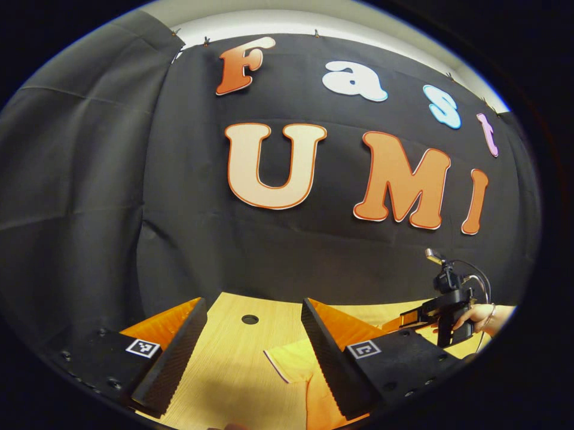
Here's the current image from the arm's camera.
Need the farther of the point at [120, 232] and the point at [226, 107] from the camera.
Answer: point at [226, 107]
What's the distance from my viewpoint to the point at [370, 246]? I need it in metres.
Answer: 0.632
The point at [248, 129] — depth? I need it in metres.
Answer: 0.602
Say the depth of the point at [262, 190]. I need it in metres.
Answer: 0.641
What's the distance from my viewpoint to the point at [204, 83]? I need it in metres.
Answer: 0.578
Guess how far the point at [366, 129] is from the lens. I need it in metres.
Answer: 0.554
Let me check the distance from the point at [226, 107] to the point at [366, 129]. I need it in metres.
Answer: 0.514
